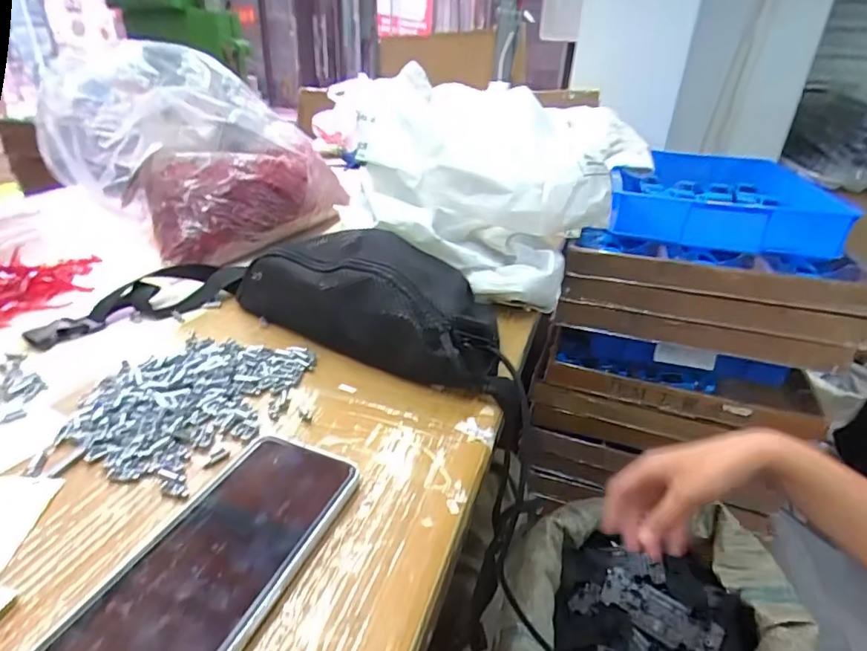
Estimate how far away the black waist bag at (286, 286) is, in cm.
48.5
